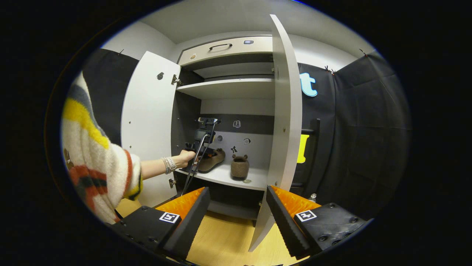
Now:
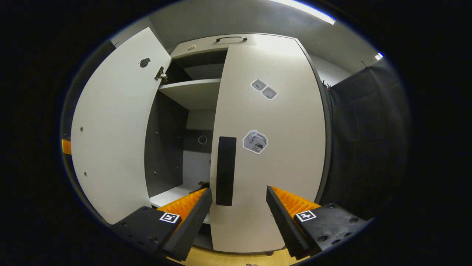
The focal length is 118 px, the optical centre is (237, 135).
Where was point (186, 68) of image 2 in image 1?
[195, 70]
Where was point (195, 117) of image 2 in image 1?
[207, 105]
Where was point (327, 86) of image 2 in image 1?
[331, 71]
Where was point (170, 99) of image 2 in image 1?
[186, 94]
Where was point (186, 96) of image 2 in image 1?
[198, 92]
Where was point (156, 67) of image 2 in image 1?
[170, 76]
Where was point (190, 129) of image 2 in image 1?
[203, 113]
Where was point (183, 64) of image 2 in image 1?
[190, 68]
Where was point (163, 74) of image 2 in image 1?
[177, 79]
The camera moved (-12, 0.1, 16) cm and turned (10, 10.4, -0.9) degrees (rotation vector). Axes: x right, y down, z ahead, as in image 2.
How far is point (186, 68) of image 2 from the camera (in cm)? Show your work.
Same point in image 1: (195, 70)
Lens distortion: too large to triangulate
Estimated depth ≈ 41.3 cm
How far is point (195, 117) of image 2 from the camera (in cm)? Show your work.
Same point in image 1: (207, 105)
Lens distortion: too large to triangulate
Estimated depth ≈ 58.9 cm
